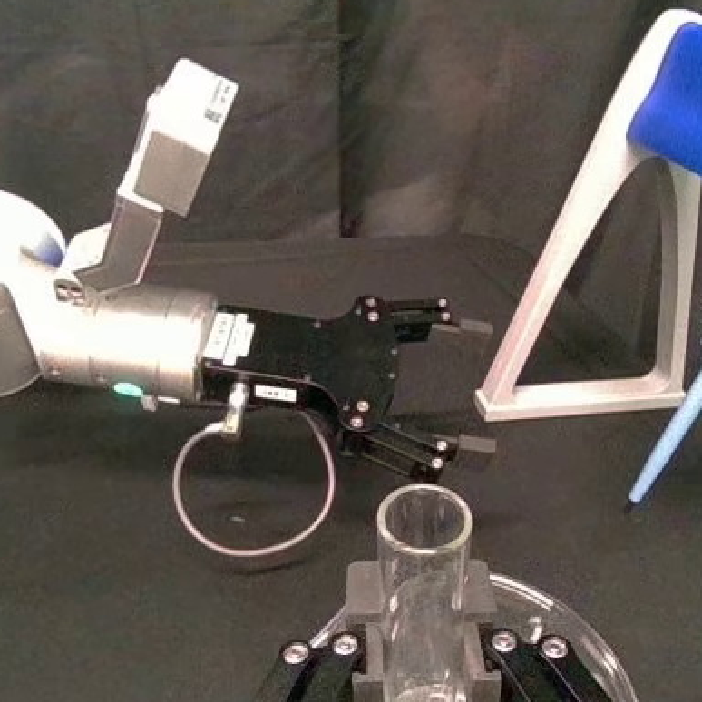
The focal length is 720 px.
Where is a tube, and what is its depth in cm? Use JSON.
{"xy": [423, 517], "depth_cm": 14.3}
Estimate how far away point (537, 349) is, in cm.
60.5
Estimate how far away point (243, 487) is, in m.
0.436
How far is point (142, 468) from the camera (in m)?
0.444
